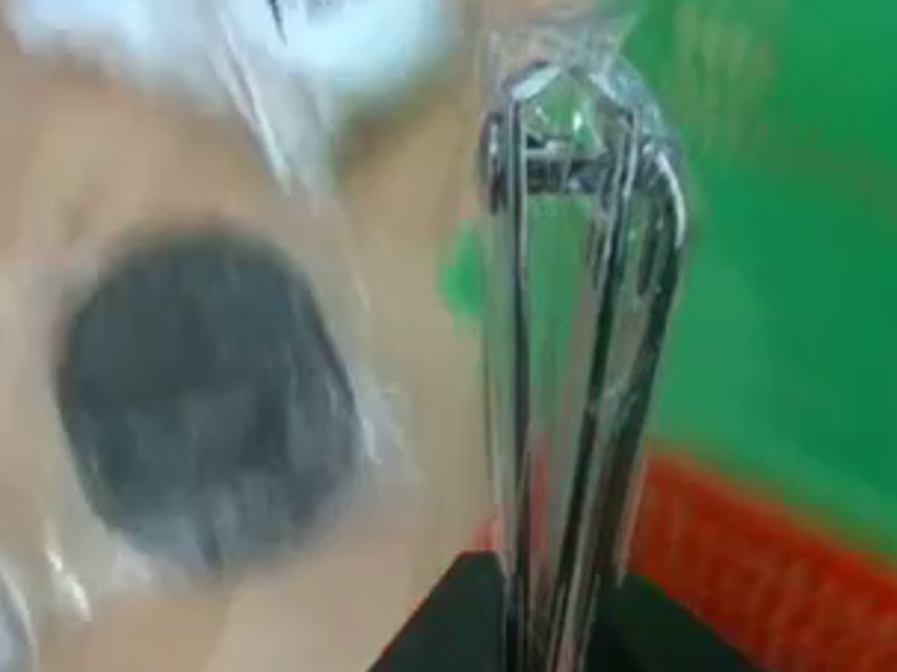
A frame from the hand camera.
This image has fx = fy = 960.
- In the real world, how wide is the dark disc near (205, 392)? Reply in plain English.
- That'd be about 73 mm.
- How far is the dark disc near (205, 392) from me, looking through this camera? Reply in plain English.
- Roughly 252 mm from the viewpoint.
